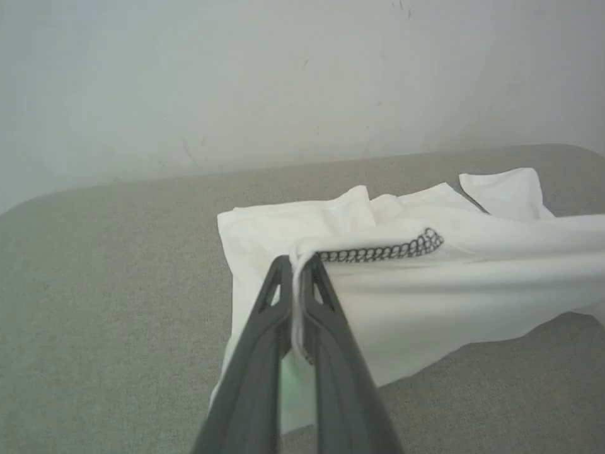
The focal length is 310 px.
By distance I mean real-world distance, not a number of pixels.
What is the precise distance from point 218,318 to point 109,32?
467 mm

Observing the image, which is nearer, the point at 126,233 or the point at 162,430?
the point at 162,430

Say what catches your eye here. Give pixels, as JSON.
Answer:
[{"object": "grey zigzag stitching", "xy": [385, 251]}]

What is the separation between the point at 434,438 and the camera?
0.800 feet

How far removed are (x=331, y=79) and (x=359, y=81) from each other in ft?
0.178

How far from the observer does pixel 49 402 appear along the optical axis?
0.859 ft

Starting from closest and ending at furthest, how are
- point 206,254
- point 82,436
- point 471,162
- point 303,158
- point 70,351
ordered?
point 82,436 → point 70,351 → point 206,254 → point 471,162 → point 303,158

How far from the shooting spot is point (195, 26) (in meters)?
0.470

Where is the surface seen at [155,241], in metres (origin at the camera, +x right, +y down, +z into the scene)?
(-0.184, 0.018, 0.389)

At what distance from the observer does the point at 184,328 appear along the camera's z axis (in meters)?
0.303

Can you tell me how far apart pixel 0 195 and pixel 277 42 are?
64.2 cm

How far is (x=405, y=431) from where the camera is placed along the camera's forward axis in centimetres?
24.6

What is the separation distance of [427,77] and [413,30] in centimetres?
9.8

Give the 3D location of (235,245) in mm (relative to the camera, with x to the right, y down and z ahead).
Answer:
(-78, 22, 364)

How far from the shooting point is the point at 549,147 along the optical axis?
1.810 feet

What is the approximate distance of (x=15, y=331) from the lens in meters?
0.309

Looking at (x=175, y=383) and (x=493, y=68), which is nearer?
(x=175, y=383)

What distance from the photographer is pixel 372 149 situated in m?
0.688
